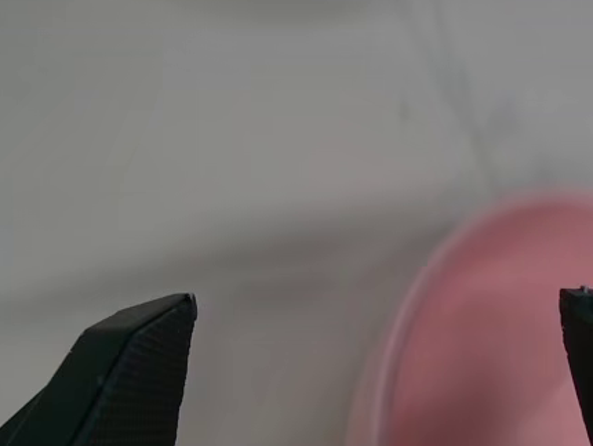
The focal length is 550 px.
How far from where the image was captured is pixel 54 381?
6.8 centimetres

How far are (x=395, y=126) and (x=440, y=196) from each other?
0.034m

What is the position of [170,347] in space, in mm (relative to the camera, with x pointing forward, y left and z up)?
(90, 21, -20)

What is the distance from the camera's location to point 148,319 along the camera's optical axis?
83 millimetres

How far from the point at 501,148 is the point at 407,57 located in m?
0.057

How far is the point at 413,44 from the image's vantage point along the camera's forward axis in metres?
0.242

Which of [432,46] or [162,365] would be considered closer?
[162,365]

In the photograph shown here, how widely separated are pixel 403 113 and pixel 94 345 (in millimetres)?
175

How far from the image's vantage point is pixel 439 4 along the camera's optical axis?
0.261 metres

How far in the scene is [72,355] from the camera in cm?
7.2

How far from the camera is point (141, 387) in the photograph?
76 millimetres

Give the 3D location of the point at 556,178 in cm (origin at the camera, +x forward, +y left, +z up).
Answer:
(23.2, -11.4, 1.9)

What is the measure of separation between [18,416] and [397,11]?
0.761 feet

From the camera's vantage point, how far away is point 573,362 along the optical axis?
0.304 ft

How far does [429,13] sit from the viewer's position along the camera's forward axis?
25.6cm
